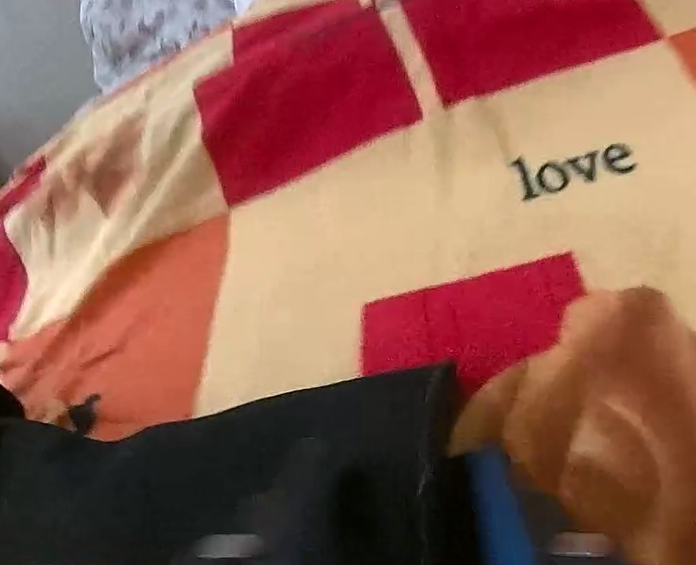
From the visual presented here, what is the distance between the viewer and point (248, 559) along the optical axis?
7.0 centimetres

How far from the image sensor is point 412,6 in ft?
0.774

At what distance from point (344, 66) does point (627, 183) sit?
6.30 inches

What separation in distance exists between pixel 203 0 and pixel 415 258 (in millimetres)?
831

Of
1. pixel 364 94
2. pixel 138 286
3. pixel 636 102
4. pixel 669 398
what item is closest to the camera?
pixel 669 398

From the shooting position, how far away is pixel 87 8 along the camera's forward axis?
0.826m

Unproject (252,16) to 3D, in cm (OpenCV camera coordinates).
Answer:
(-10.3, -27.5, 44.1)

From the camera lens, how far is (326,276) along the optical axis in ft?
0.718

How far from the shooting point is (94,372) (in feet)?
0.853

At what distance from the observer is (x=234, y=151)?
279 millimetres

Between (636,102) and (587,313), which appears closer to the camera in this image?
(587,313)

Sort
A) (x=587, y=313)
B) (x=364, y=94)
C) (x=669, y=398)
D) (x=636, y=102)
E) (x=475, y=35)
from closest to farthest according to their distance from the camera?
1. (x=669, y=398)
2. (x=587, y=313)
3. (x=636, y=102)
4. (x=475, y=35)
5. (x=364, y=94)

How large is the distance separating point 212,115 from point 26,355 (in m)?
0.232

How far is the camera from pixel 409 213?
8.63 inches

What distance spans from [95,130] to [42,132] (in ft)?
4.185

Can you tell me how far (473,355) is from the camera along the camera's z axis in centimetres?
16.2

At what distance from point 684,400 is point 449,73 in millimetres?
187

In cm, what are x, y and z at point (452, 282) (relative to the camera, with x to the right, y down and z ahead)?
(4.1, 0.0, 18.6)

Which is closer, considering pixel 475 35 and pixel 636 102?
pixel 636 102

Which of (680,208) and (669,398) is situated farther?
(680,208)

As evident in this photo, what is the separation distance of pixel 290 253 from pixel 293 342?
0.177 feet

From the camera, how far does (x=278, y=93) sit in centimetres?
26.5

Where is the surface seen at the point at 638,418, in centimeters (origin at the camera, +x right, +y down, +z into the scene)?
(8.6, 3.9, 12.1)
